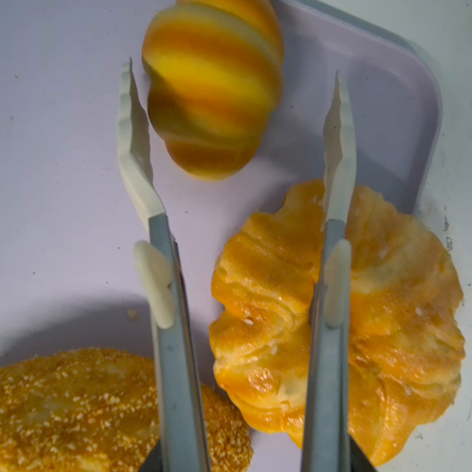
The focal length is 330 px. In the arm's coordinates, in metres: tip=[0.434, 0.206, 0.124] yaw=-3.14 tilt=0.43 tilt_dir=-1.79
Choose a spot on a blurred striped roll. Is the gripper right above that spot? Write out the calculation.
Blurred striped roll: at (212, 80)
Where the gripper would land: (233, 367)
Offset right in the picture ~ -0.009 m
Offset up in the picture ~ 0.123 m
Picture right, in the arm's axes = (cos(yaw), sin(yaw)) = (cos(-3.14), sin(-3.14)) = (-1.000, -0.002)
Picture up, in the arm's axes = (-sin(yaw), cos(yaw)) = (0.002, -1.000)
Move = offset right * picture right + offset up * picture up = -0.009 * (-1.000, -0.002) + 0.123 * (0.002, -1.000) = (0.009, -0.123) m
Target = tip + move = (0.434, 0.206) + (0.009, -0.123) = (0.443, 0.083) m
Length of the move = sqrt(0.009**2 + (-0.123)**2) = 0.123 m
Lined up (within 0.02 m)? 0.123 >= 0.02, so no
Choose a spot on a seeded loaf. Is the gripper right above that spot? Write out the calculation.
Seeded loaf: at (59, 426)
Where the gripper would land: (233, 367)
Offset right in the picture ~ -0.074 m
Offset up in the picture ~ -0.015 m
Picture right, in the arm's axes = (cos(yaw), sin(yaw)) = (cos(-3.14), sin(-3.14)) = (-1.000, -0.002)
Picture up, in the arm's axes = (-sin(yaw), cos(yaw)) = (0.002, -1.000)
Move = offset right * picture right + offset up * picture up = -0.074 * (-1.000, -0.002) + (-0.015) * (0.002, -1.000) = (0.074, 0.015) m
Target = tip + move = (0.434, 0.206) + (0.074, 0.015) = (0.508, 0.221) m
Length of the move = sqrt(0.074**2 + 0.015**2) = 0.076 m
Lined up (within 0.02 m)? 0.076 >= 0.02, so no
